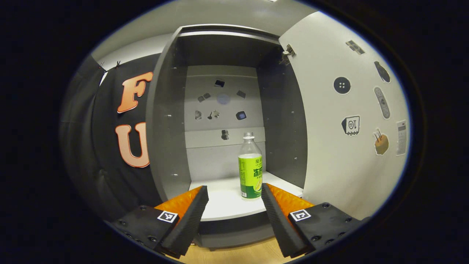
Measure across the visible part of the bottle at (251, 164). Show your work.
True size ≈ 6.1 cm
Edge pixels: (238, 166), (262, 164)
Apparent size = √((262 - 238)² + (166 - 164)²) = 24 px
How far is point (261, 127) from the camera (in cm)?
53.5
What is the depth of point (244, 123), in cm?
51.9
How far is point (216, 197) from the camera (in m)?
0.309
